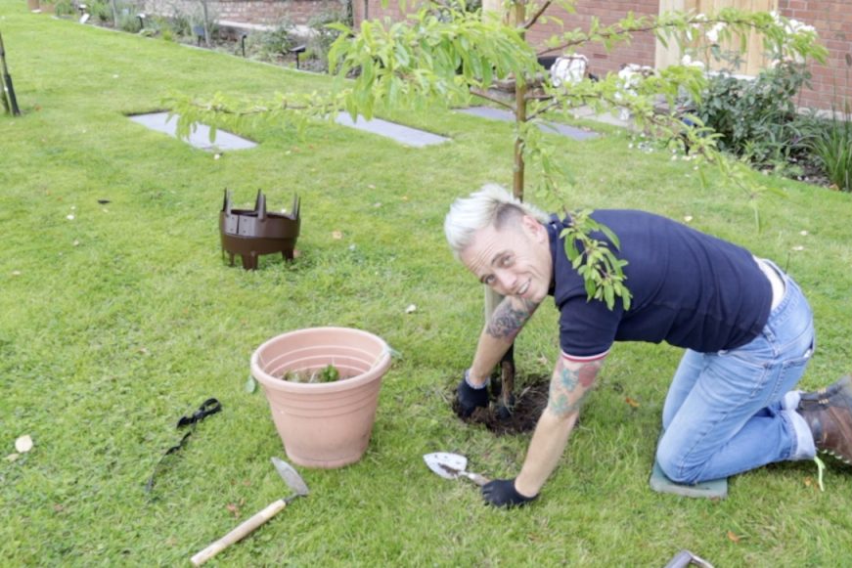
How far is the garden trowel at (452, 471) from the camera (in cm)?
286.3
